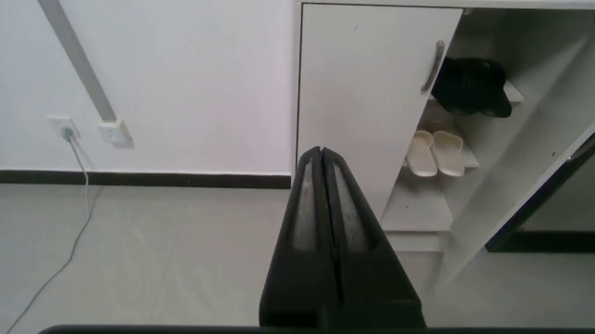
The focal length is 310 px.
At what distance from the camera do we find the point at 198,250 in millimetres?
1143

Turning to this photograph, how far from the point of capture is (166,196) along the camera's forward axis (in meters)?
1.295

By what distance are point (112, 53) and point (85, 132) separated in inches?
15.18

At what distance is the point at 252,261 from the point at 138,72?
745 millimetres

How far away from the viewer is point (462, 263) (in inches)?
41.10

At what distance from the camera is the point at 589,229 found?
116.2cm

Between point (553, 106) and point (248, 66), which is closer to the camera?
point (553, 106)

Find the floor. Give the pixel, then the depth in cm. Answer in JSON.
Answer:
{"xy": [167, 242], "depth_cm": 116.2}

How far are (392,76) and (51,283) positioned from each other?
4.181ft

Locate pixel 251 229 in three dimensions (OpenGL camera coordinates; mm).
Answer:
(-173, -235, -1207)

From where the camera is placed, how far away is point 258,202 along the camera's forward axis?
128.6 cm

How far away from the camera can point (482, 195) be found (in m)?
0.901

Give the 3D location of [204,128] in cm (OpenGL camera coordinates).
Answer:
(-33.5, 15.3, -111.9)

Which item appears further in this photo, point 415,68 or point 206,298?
point 206,298

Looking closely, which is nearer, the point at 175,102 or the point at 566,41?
the point at 566,41

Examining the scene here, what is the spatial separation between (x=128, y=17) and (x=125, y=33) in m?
0.053

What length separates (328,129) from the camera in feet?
2.334

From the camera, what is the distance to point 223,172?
1284 mm
